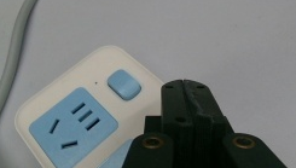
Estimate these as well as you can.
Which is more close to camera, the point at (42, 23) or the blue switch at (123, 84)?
blue switch at (123, 84)
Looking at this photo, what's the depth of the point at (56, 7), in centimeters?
22.6
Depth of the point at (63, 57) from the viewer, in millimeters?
195
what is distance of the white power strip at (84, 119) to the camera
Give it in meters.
0.131
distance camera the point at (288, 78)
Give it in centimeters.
15.8
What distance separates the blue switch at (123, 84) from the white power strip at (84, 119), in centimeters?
2.6
